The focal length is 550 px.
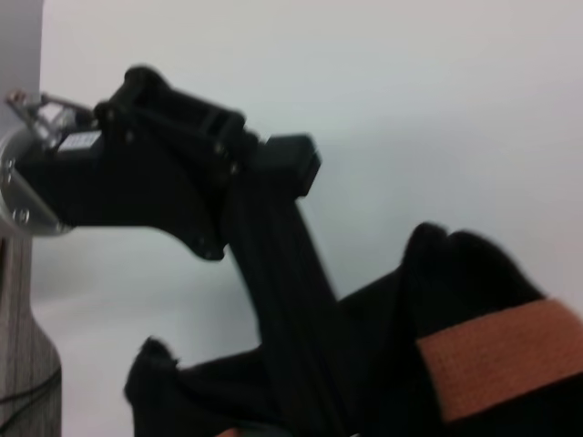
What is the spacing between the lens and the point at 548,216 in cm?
38.0

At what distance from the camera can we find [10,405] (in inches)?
46.48

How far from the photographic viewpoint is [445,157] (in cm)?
41.7

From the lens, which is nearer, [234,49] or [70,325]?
[70,325]

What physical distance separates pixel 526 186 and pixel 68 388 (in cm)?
33.6

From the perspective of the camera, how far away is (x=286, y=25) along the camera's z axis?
1.708 ft

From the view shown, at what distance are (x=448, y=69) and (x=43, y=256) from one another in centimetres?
35.3

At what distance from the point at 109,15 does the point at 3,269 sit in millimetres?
1016

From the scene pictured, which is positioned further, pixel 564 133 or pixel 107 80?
pixel 107 80

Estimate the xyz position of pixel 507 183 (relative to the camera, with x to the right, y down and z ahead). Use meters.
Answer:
(0.150, -0.026, 0.397)

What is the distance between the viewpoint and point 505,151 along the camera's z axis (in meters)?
0.41

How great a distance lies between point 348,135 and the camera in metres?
0.44

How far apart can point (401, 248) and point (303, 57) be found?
210 millimetres

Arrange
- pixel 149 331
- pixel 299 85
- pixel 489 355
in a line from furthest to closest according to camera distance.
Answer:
pixel 299 85, pixel 149 331, pixel 489 355

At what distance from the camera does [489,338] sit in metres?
0.18

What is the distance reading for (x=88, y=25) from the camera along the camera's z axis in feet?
1.83

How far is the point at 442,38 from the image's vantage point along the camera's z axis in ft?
1.59

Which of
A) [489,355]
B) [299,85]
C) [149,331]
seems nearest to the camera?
[489,355]

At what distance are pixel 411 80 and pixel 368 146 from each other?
77mm

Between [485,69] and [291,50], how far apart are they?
0.553ft

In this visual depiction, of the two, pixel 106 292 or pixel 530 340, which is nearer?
pixel 530 340

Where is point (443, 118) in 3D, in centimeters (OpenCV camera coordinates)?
(11.5, -8.0, 43.6)

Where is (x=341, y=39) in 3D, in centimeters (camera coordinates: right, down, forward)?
(3.9, -16.3, 50.0)
